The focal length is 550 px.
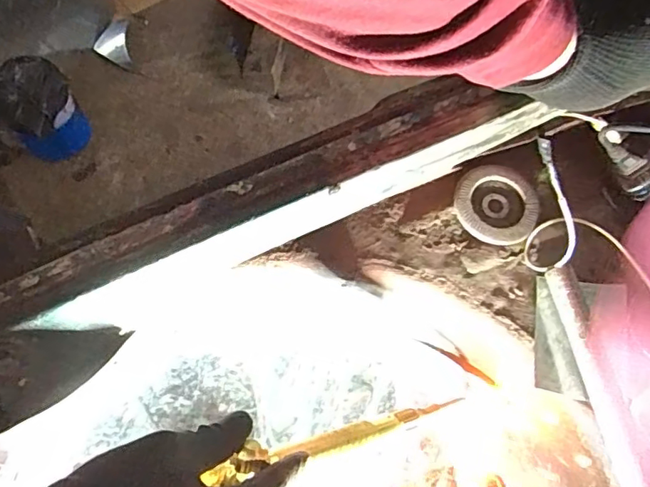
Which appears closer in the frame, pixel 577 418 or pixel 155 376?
pixel 577 418

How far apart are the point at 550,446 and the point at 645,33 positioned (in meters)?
0.42

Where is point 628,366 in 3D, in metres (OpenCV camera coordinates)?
(0.284, 0.115, 0.515)

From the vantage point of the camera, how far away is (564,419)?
1.726ft

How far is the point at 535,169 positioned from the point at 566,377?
0.715 feet

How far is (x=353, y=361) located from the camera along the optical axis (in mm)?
632

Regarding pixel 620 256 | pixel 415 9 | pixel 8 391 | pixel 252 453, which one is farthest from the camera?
pixel 620 256

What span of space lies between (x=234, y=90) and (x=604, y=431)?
4.451ft

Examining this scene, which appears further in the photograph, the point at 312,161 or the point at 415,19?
the point at 312,161

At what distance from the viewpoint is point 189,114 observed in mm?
1563

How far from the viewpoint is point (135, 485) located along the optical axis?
0.28m

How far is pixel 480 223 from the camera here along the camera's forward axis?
0.56 m

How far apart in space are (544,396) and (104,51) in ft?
5.28

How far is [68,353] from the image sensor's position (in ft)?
0.94

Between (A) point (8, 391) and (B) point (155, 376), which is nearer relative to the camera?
(A) point (8, 391)

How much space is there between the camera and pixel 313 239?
56.3 cm

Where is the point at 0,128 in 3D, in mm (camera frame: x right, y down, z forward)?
(-869, -308, 1475)

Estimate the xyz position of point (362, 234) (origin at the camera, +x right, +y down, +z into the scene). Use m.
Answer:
(0.038, -0.009, 0.564)

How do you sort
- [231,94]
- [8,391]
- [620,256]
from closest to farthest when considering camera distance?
1. [8,391]
2. [620,256]
3. [231,94]

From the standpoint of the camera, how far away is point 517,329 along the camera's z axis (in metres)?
0.53

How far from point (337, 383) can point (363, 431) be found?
18.0 cm

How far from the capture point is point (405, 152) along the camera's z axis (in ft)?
1.02

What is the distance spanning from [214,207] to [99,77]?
1570 mm
